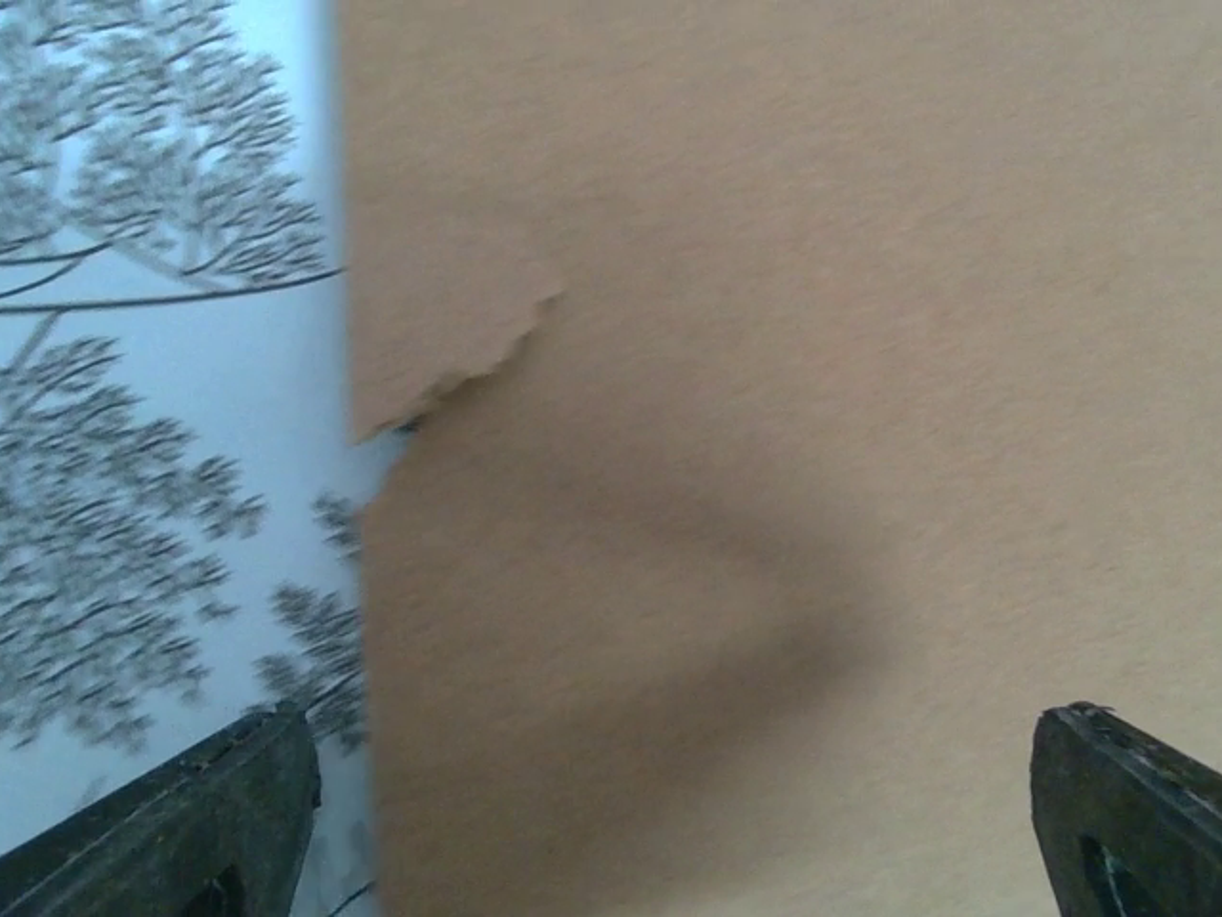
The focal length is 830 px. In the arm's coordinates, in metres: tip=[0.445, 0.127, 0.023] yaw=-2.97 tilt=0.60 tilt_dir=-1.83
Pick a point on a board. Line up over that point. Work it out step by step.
Board: at (911, 383)
Spot straight below the gripper: (644, 731)
Offset right in the picture ≈ 0.043 m
Offset up in the picture ≈ 0.047 m
Picture right, in the arm's axes = (cos(yaw), sin(yaw)) = (cos(-2.97), sin(-2.97)) = (-0.985, -0.171)
Picture up, in the arm's axes = (-sin(yaw), cos(yaw)) = (0.171, -0.985)
Move = offset right · picture right + offset up · picture up = 0.043 · (-0.985, -0.171) + 0.047 · (0.171, -0.985) = (-0.034, -0.054) m
Target = tip + move = (0.445, 0.127) + (-0.034, -0.054) = (0.411, 0.073) m
Distance to move = √((-0.034)² + (-0.054)²) = 0.064 m
Lined up already (within 0.02 m)? 0.064 ≥ 0.02, so no
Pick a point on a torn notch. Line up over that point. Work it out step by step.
Torn notch: at (480, 352)
Spot straight below the gripper: (644, 731)
Offset right in the picture ≈ -0.021 m
Offset up in the picture ≈ 0.049 m
Picture right, in the arm's axes = (cos(yaw), sin(yaw)) = (cos(-2.97), sin(-2.97)) = (-0.985, -0.171)
Picture up, in the arm's axes = (-sin(yaw), cos(yaw)) = (0.171, -0.985)
Move = offset right · picture right + offset up · picture up = -0.021 · (-0.985, -0.171) + 0.049 · (0.171, -0.985) = (0.029, -0.045) m
Target = tip + move = (0.445, 0.127) + (0.029, -0.045) = (0.474, 0.082) m
Distance to move = √(0.029² + (-0.045)²) = 0.054 m
Lined up already (within 0.02 m)? 0.054 ≥ 0.02, so no
